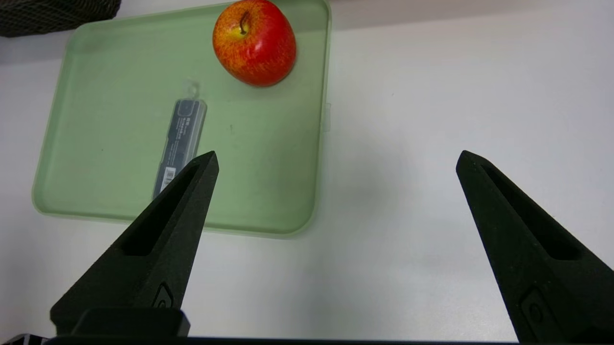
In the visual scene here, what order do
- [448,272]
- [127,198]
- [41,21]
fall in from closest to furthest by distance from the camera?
1. [448,272]
2. [127,198]
3. [41,21]

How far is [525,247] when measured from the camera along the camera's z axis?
0.240 ft

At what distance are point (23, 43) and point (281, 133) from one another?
472mm

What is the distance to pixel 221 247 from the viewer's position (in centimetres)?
32.5

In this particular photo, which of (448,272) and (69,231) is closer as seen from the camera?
(448,272)

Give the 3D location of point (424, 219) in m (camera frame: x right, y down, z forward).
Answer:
(0.103, 0.040, 0.279)

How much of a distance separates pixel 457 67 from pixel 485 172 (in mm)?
244

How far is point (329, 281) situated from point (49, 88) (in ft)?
1.58

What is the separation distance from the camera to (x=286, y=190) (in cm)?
31.8

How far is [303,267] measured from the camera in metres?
0.30

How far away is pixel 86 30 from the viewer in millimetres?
440

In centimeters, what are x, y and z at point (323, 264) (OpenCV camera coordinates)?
(1.3, 8.5, 29.4)

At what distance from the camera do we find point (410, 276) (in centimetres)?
27.2

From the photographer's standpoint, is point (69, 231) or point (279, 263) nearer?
point (279, 263)

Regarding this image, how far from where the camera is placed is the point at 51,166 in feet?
1.36

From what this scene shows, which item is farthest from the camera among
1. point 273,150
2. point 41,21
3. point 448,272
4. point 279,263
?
point 41,21

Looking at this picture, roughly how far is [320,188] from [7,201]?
44.0 centimetres

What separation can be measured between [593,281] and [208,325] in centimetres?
32.4

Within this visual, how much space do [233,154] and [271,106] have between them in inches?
2.67

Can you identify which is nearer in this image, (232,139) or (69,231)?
(232,139)

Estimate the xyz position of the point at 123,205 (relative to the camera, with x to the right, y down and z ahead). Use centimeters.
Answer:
(-22.1, 3.7, 36.9)

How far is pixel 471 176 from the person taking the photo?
0.10m

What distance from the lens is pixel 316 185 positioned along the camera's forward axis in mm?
309
